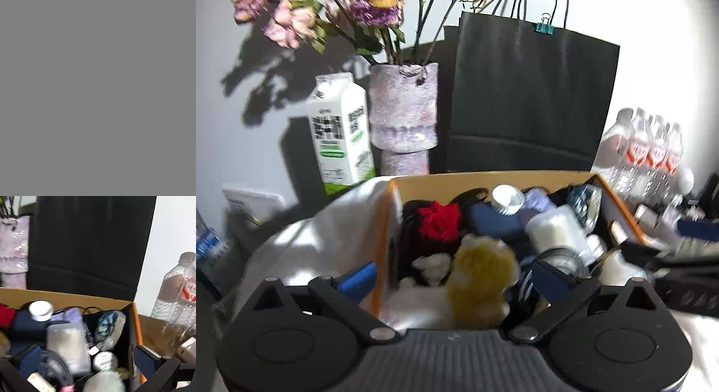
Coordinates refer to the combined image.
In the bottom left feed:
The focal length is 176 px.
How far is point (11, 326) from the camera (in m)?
0.295
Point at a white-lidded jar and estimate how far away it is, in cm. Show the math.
Position in the image: (41, 310)
Edge pixels: (28, 311), (53, 311)
Apparent span = 53 - 28 = 25 px
Real span ≈ 4.4 cm
Distance from the camera = focal length * real span / apparent span = 176 * 4.4 / 25 = 31.0 cm
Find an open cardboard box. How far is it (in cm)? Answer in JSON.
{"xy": [64, 296], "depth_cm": 33.8}
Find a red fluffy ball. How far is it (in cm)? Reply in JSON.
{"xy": [2, 315], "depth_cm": 31.4}
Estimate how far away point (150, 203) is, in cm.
25.1
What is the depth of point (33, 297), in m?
0.345
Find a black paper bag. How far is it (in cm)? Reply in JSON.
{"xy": [87, 237], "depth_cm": 33.3}
